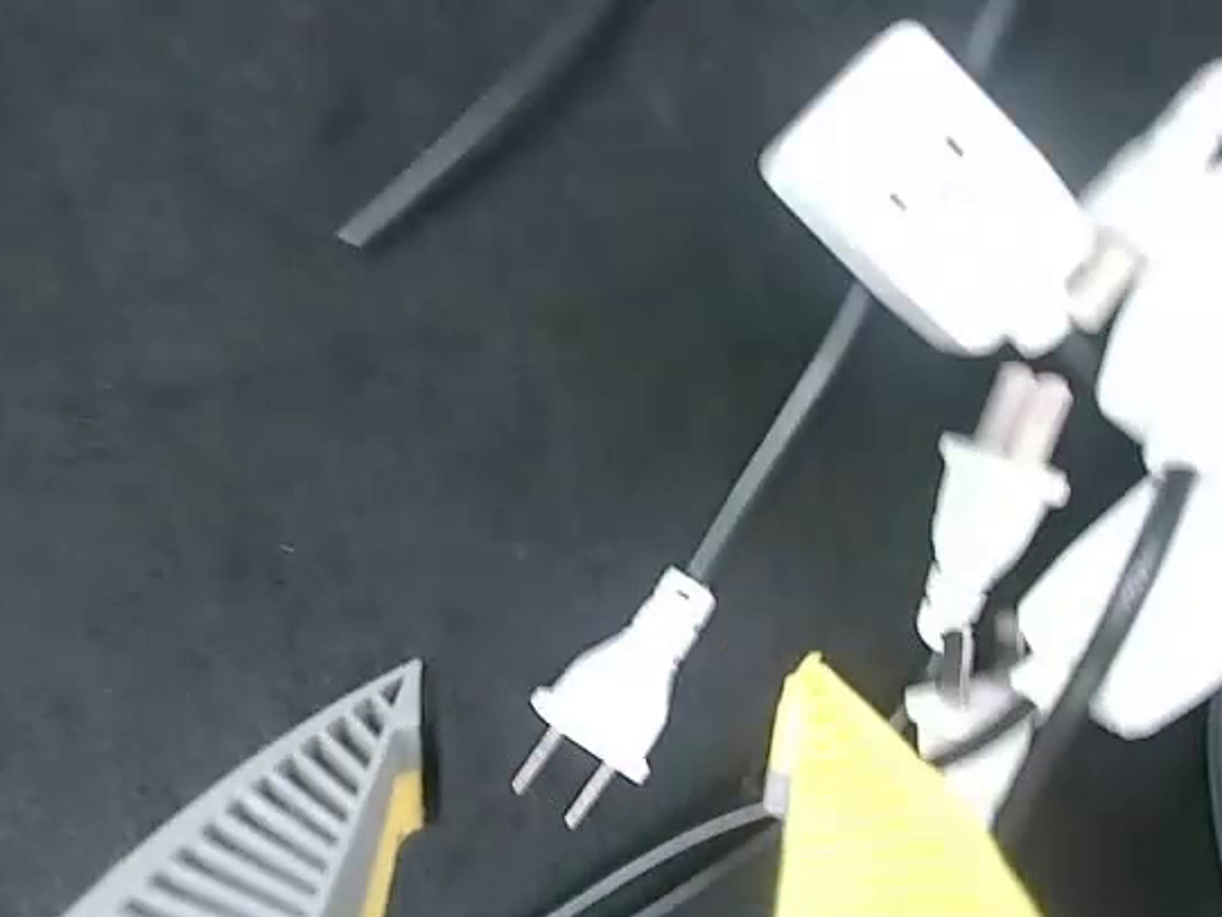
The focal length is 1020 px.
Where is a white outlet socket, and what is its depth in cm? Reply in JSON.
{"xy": [924, 190], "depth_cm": 16.7}
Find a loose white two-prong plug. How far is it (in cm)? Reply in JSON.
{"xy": [611, 708], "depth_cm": 19.3}
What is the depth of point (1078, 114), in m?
0.185
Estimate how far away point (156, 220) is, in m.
0.198
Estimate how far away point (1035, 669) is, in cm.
18.6
